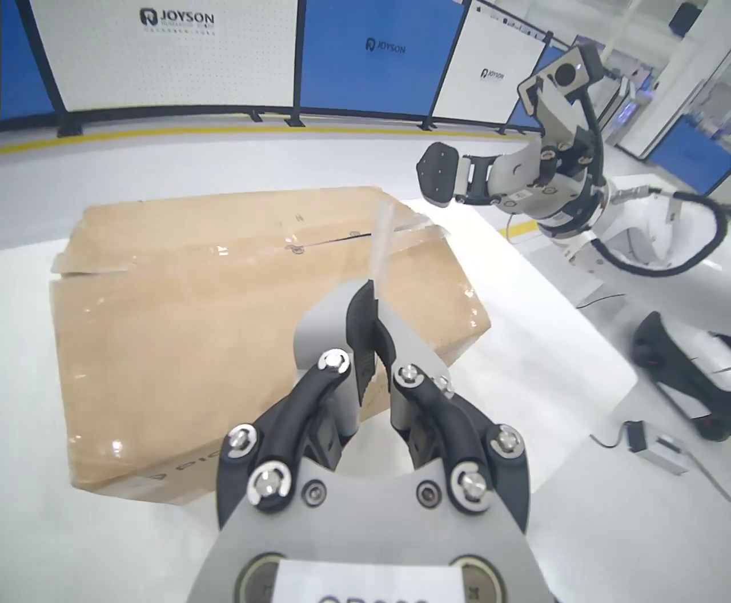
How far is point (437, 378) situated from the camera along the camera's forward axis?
3.49 inches

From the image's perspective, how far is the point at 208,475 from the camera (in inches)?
7.68

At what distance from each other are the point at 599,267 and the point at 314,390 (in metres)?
0.303

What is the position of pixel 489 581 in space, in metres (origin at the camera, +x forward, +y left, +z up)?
(0.046, -0.021, -0.051)

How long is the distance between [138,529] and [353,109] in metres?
2.914

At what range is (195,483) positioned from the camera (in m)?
0.196

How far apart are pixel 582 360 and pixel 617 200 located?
0.356m

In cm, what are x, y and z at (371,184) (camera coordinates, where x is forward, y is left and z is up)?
(195.6, 0.2, 85.2)

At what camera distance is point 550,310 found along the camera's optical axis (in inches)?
21.74

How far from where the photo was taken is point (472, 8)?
2.149 metres

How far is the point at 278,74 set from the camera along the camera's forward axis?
192.1cm

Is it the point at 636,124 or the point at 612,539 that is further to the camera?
the point at 636,124

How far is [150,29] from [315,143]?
114.5 cm

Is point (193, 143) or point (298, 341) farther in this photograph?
point (193, 143)

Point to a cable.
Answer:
(702, 470)

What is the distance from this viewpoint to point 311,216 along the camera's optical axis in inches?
11.06

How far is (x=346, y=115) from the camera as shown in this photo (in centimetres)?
241.2

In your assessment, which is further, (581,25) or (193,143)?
(581,25)
